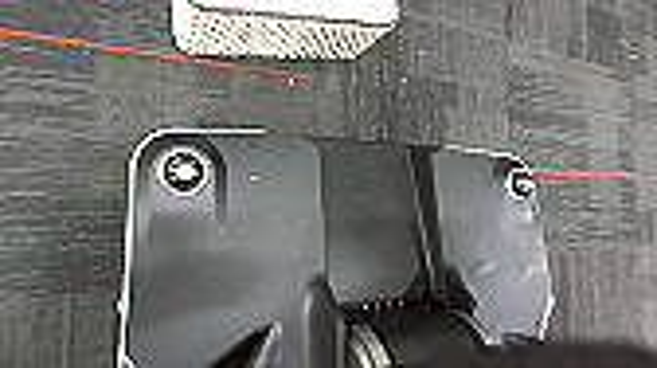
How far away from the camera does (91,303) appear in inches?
23.29

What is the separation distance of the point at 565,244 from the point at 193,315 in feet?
3.707

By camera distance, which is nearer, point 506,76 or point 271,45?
point 271,45

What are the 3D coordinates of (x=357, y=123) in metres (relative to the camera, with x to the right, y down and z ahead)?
(0.079, -0.165, 0.821)

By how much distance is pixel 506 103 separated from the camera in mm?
1013

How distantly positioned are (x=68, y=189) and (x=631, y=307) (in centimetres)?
166.2

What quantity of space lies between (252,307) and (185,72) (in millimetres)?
482

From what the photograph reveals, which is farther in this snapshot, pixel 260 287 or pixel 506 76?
pixel 506 76

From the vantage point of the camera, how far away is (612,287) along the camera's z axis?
1.165 m

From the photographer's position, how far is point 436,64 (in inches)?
36.25

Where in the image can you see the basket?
[283,29]

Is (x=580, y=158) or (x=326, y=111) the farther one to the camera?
(x=580, y=158)

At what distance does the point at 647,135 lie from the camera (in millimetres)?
1302

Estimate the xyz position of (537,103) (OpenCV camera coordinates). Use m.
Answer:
(0.653, -0.275, 1.066)

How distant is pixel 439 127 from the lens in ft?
3.009

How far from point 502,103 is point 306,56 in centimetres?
60.5

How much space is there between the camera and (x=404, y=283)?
53.9 centimetres

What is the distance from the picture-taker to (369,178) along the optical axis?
0.551 meters
